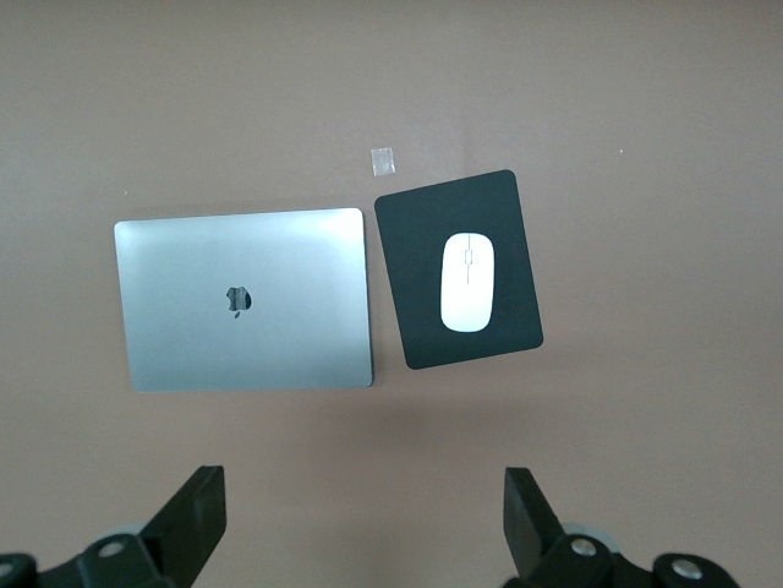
> What's the camera depth reading for the closed silver laptop at x=246, y=300? (in mm)
563
> to point at the closed silver laptop at x=246, y=300 how must the gripper move in left right and up down
(in mm) Use signs: + is right and down.
(-167, -25)
> how to center the jaws on the white mouse at x=465, y=282? left or right, up or down, how much
(in mm) Positive means right and down.
(+91, -48)
> Along the gripper's pointing direction, would the white mouse at x=465, y=282 lie beyond a 190 mm advance? Answer yes or no.
yes
